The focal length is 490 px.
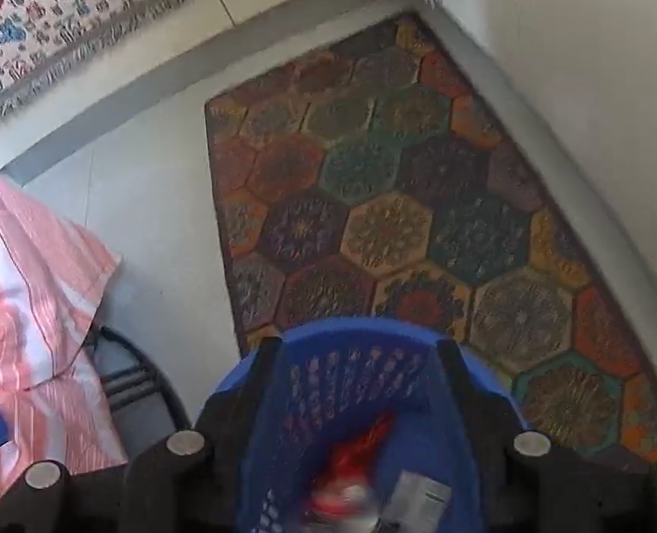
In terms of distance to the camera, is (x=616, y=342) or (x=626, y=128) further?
(x=616, y=342)

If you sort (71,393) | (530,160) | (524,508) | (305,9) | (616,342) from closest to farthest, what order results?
1. (524,508)
2. (71,393)
3. (616,342)
4. (530,160)
5. (305,9)

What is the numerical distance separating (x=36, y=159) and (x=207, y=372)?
0.71 metres

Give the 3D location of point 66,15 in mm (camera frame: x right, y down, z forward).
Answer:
(-496, -450, 724)

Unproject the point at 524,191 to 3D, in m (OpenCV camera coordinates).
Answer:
(0.266, -0.099, 0.622)

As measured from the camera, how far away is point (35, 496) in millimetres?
64

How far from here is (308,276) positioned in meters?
0.68

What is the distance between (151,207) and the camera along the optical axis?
85.5cm

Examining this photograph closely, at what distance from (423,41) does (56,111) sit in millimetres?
769

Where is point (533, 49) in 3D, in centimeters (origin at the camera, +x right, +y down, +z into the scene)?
(22.8, -23.9, 46.9)

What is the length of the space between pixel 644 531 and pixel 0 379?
0.45 metres

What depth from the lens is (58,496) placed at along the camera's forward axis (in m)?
0.07

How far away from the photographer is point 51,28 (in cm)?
73.3

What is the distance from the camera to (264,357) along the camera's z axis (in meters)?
0.10

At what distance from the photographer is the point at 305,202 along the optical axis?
737 millimetres

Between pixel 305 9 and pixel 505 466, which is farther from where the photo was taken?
pixel 305 9

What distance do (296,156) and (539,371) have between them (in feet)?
1.65

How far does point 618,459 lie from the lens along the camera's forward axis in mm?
441

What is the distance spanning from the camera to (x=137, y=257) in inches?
31.99

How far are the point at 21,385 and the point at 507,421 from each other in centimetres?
43.1

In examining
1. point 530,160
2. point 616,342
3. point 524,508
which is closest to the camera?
point 524,508

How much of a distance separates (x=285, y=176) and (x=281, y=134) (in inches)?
3.91
